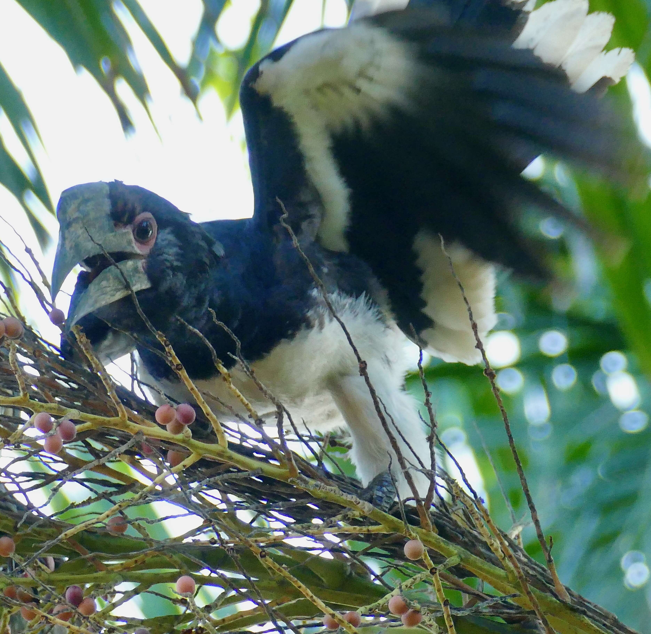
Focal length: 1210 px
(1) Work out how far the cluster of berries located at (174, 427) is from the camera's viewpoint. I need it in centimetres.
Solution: about 76.6 centimetres
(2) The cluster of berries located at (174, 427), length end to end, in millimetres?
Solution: about 40 millimetres
